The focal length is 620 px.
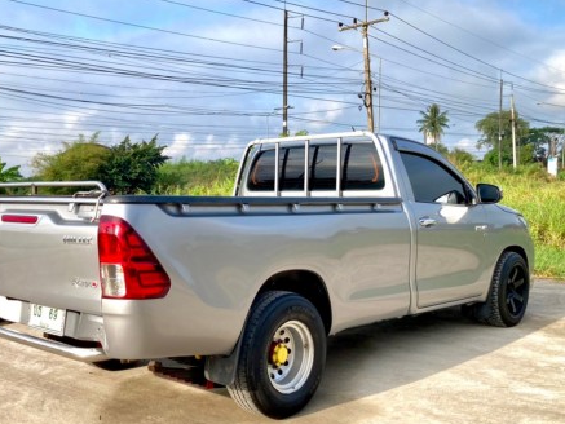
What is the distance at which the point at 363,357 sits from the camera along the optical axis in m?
5.30

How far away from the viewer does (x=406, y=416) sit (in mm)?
3900

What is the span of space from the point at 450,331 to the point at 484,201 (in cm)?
134

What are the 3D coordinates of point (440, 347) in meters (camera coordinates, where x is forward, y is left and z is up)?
(5.61, -1.40, -1.21)

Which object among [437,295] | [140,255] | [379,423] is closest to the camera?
[140,255]

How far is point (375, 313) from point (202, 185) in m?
16.3

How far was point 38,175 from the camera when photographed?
131ft

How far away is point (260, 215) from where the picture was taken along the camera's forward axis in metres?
3.71

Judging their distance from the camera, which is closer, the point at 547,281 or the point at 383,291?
the point at 383,291

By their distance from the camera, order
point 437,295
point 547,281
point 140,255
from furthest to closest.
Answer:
point 547,281 > point 437,295 > point 140,255

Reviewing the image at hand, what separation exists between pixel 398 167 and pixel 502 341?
2003 millimetres

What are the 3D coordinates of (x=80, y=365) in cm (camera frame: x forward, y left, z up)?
(494, 166, -126)

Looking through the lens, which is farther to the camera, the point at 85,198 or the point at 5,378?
the point at 5,378

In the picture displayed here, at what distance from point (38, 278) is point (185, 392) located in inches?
56.3

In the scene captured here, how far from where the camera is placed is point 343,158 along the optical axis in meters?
5.37

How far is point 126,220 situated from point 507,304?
4.56 meters

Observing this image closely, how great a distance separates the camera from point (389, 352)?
5.46 metres

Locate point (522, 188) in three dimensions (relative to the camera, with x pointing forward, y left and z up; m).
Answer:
(17.46, -6.50, 0.63)

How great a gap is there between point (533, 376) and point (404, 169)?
1.87 metres

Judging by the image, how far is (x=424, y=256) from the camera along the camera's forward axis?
16.8 ft

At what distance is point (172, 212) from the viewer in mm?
3227

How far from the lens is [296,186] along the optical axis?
564 centimetres

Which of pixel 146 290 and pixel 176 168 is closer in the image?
pixel 146 290
